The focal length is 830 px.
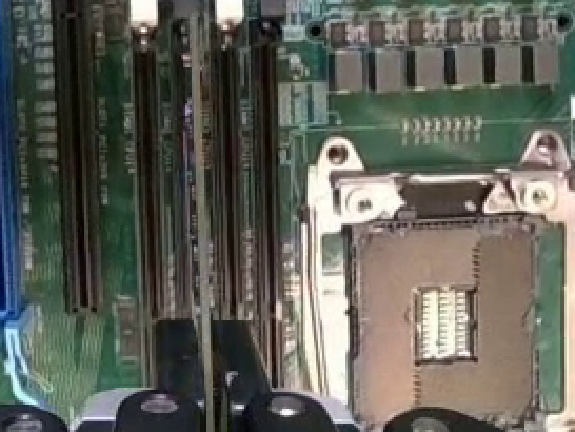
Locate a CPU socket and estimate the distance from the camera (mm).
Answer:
(447, 291), 236 mm

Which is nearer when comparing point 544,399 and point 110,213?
point 110,213

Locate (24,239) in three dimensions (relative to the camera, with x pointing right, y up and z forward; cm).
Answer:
(-6.8, -0.6, 21.1)

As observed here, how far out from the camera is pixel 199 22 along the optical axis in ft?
0.682

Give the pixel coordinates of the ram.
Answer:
[201, 207]

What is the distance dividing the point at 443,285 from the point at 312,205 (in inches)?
1.64

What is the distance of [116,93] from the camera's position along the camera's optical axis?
0.209 metres

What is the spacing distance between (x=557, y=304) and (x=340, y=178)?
2.75 inches

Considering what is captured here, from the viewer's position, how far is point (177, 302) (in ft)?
0.722

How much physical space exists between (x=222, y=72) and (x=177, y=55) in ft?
0.040

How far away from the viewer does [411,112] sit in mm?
226

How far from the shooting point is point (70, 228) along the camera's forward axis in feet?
0.686

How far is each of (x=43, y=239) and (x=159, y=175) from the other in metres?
0.035

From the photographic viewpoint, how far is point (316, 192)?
0.224 meters

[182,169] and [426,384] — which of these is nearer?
[182,169]

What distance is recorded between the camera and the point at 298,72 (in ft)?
0.716

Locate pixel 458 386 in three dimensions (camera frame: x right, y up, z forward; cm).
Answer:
(4.4, -4.5, 24.1)

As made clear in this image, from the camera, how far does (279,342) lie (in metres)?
0.227

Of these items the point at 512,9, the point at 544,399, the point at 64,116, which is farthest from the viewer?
the point at 544,399
